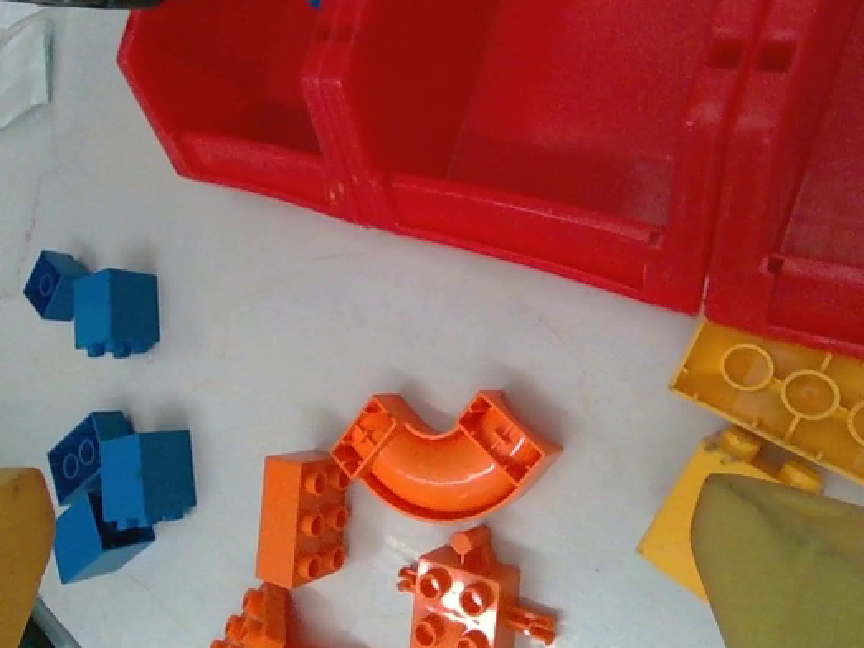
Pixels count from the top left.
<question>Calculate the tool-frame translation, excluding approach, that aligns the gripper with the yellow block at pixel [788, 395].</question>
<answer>11.7 cm to the right and 3.9 cm down.</answer>
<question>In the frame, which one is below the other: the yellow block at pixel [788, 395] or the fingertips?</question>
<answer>The fingertips.</answer>
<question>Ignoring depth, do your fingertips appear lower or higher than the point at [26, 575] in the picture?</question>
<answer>Higher.</answer>
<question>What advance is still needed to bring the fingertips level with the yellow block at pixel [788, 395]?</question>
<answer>Roughly 7.7 cm.</answer>
